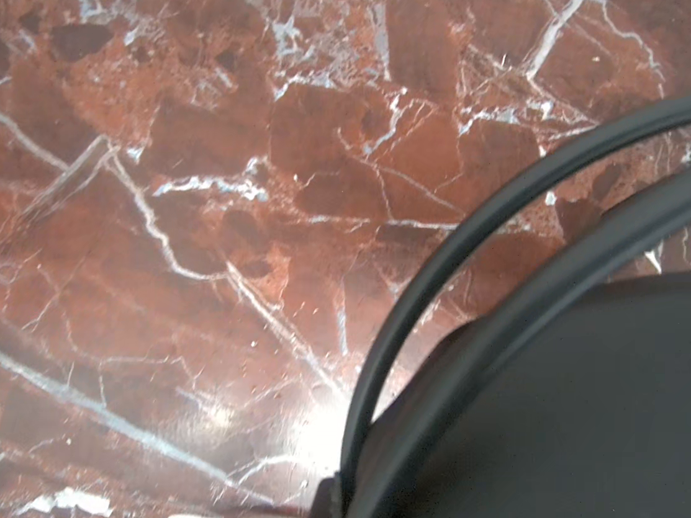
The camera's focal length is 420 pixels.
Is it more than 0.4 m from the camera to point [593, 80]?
No.

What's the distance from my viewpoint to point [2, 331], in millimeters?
224 mm.

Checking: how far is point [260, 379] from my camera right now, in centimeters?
22.7 cm.

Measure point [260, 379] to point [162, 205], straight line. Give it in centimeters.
9.9 cm.

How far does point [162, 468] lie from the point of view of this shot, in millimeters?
238 mm.

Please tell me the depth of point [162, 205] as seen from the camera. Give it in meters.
0.211 m.

